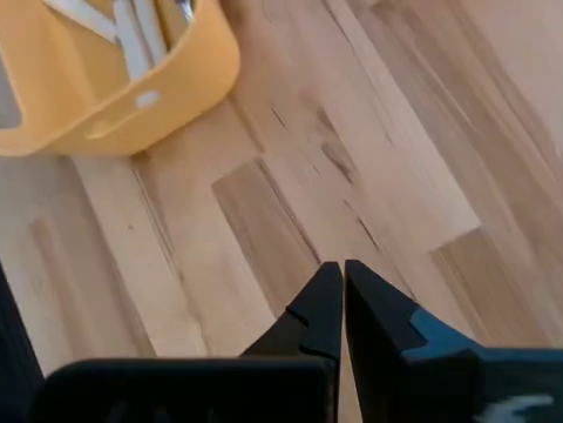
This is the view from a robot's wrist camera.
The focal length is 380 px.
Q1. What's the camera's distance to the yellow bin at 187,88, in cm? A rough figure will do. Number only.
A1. 21

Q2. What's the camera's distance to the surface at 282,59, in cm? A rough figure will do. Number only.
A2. 24

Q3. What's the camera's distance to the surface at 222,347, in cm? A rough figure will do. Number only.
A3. 24

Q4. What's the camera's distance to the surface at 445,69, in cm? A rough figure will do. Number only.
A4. 21

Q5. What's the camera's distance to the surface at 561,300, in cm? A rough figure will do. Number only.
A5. 18

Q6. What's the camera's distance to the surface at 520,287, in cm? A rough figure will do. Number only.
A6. 19

